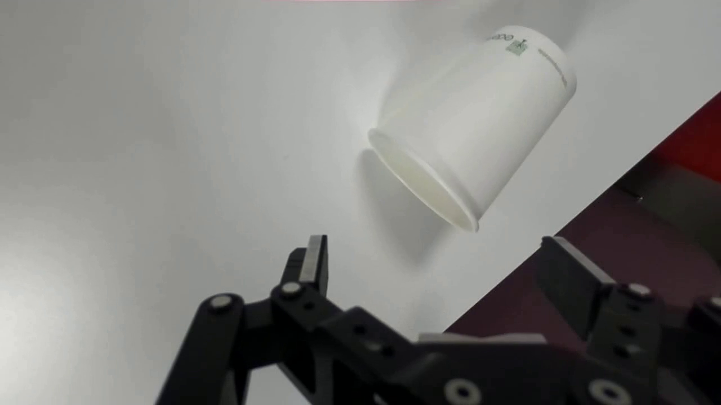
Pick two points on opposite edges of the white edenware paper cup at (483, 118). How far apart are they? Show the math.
Real span: about 6.0 cm
Endpoints: (435, 78), (527, 154)
Apparent span = sqrt((527 - 435)^2 + (154 - 78)^2) = 119 px
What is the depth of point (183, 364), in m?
0.08
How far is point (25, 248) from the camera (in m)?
0.21
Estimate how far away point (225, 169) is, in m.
0.22
